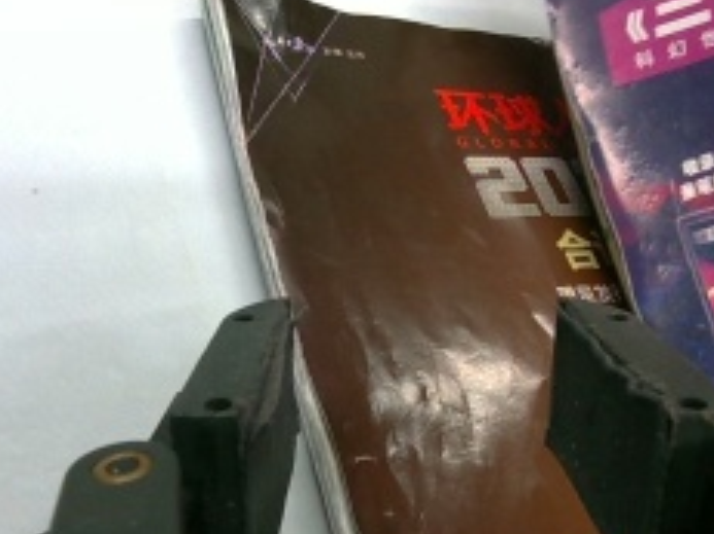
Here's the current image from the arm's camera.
Judging by eye, the spot at (x=381, y=483) is 5 inches from the camera.
The segment joining the spot at (x=258, y=78) and the brown magazine located at (x=443, y=242) has a length of 3 inches.
The distance from the camera to the brown magazine located at (x=443, y=242) is 7 inches.
Between the spot at (x=520, y=115) and the spot at (x=248, y=273), the more distant from the lens is the spot at (x=520, y=115).
Of the spot at (x=165, y=180) and the spot at (x=289, y=4), the one in front from the camera's view is the spot at (x=165, y=180).
The distance from the camera to the spot at (x=585, y=449) is 4 inches.
From the viewpoint of this photo, the spot at (x=258, y=78) is 7 inches away.
